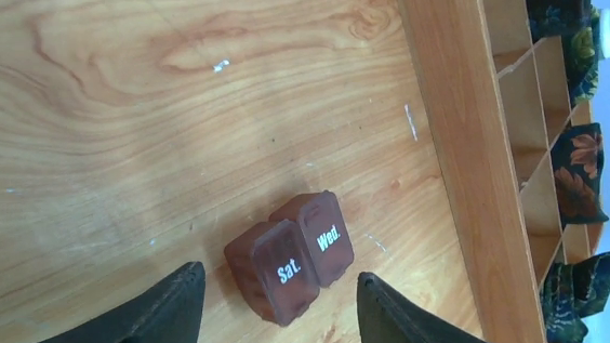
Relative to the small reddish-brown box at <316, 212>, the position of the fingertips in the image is lower.
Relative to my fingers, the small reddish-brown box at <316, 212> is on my right.
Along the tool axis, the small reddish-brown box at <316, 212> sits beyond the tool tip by 4.3 cm.
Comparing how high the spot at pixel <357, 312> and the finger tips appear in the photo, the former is lower.
